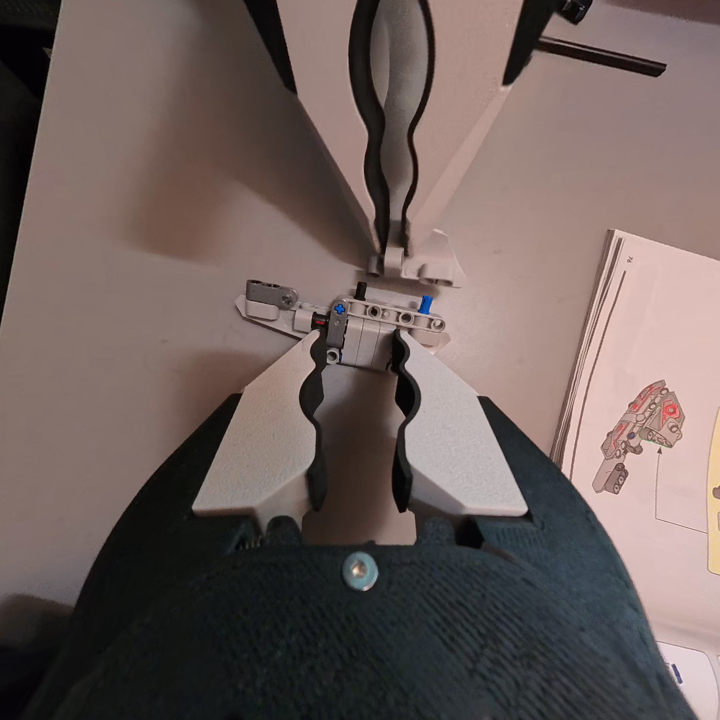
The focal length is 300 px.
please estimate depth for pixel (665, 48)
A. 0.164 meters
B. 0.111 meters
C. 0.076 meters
A.
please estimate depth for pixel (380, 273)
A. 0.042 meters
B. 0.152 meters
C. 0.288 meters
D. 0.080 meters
B.
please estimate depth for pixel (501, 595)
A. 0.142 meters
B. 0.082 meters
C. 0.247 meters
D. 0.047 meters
D.
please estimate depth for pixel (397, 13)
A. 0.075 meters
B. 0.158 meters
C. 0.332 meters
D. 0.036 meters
B.
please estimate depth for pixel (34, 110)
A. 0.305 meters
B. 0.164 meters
B.
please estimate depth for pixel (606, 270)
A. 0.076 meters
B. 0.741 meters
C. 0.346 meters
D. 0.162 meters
D.
